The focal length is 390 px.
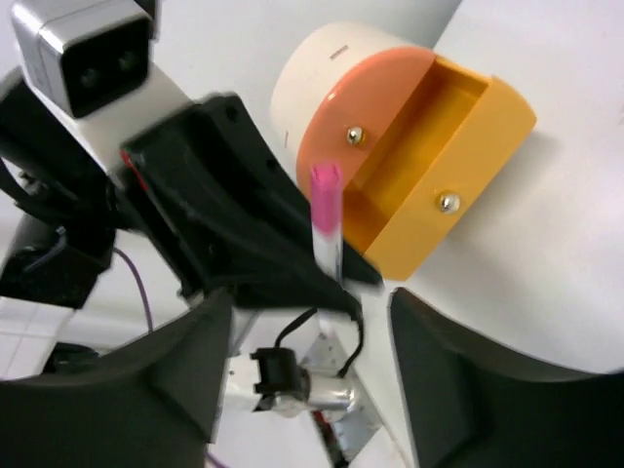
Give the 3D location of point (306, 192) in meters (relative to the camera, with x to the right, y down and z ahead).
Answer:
(-0.014, -0.053, 0.440)

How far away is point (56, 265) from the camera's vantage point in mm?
256

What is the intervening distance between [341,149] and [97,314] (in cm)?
68.3

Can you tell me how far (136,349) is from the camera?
0.283 ft

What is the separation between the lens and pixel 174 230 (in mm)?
188

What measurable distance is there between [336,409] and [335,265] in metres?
0.473

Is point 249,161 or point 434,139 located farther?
point 434,139

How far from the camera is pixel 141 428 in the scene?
0.070m

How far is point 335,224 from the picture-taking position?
0.545 ft

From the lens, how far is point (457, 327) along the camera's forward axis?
0.332ft

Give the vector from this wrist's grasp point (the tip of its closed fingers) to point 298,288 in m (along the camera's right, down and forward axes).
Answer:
(-0.007, 0.003, 0.044)

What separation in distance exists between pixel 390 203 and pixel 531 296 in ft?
0.637

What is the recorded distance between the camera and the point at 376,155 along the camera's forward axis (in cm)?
51.5

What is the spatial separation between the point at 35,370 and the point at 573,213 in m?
0.556

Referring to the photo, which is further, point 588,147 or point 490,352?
point 588,147

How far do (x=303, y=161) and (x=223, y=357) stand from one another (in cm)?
31.3

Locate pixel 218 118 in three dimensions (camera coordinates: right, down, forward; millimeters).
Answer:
(-50, -59, 189)

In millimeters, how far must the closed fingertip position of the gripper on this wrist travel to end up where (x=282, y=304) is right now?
61

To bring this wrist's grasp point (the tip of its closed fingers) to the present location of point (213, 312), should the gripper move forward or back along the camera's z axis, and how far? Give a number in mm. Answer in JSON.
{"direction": "back", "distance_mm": 32}

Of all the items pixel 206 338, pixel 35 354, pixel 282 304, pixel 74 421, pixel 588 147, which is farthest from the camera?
pixel 588 147

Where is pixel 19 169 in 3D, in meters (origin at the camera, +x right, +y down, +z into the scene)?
(-0.177, -0.041, 0.224)

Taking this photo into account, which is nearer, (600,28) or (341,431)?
(600,28)

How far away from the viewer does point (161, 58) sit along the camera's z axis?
0.601 metres

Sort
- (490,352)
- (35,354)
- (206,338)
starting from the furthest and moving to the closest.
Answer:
(35,354) → (206,338) → (490,352)

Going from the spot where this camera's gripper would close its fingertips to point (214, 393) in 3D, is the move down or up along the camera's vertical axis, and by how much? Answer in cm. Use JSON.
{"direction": "down", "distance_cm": 2.6}

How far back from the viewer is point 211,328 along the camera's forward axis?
114 mm

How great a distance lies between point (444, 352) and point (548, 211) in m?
0.415
